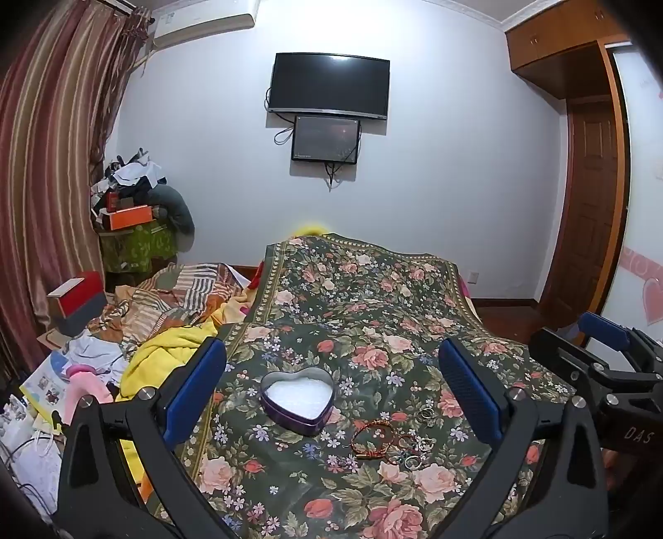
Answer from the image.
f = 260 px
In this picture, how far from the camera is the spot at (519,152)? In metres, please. 1.45
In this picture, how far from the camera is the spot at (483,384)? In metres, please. 0.06
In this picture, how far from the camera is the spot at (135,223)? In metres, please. 1.12
